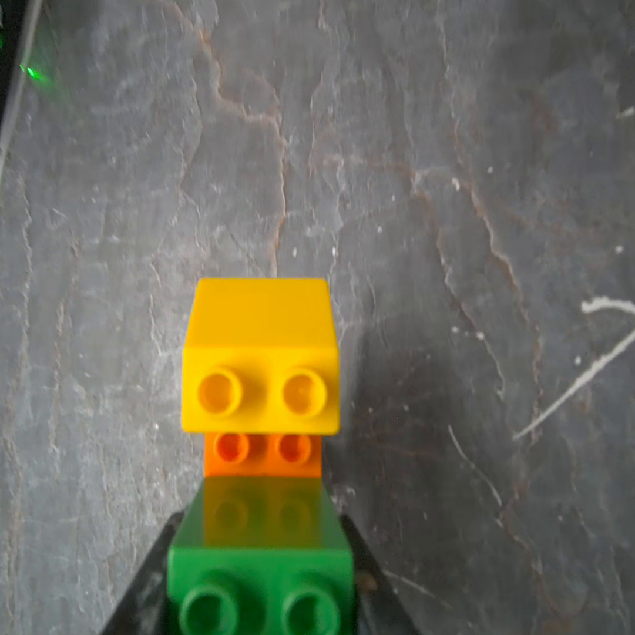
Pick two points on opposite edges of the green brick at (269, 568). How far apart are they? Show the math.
Actual size ≈ 3.2 cm
Opposite edges: (168, 568), (352, 568)
Apparent size = 352 − 168 = 184 px
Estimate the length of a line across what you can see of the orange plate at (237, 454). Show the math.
Actual size ≈ 2.9 cm
Opposite edges: (205, 454), (321, 455)
Apparent size = √((321 − 205)² + (455 − 454)²) = 116 px
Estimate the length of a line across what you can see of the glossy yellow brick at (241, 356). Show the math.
Actual size ≈ 3.2 cm
Opposite edges: (183, 356), (338, 356)
Apparent size = 338 − 183 = 155 px
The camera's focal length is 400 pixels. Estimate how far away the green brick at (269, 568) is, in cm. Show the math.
Depth = focal length × actual size ÷ apparent size = 400 × 3.2 ÷ 184 = 7.0 cm
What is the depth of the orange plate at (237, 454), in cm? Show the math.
Depth = focal length × actual size ÷ apparent size = 400 × 2.9 ÷ 116 = 10.0 cm
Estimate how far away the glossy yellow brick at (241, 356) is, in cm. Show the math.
Depth = focal length × actual size ÷ apparent size = 400 × 3.2 ÷ 155 = 8.3 cm
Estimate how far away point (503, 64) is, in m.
0.174
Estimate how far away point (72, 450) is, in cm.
20.4
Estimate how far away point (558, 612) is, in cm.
14.6
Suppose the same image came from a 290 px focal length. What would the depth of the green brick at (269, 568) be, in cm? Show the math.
Depth = focal length × actual size ÷ apparent size = 290 × 3.2 ÷ 184 = 5.0 cm
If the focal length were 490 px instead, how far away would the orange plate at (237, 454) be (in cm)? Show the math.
Depth = focal length × actual size ÷ apparent size = 490 × 2.9 ÷ 116 = 12.2 cm
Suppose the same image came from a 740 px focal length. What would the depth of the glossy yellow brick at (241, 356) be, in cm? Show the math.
Depth = focal length × actual size ÷ apparent size = 740 × 3.2 ÷ 155 = 15.3 cm
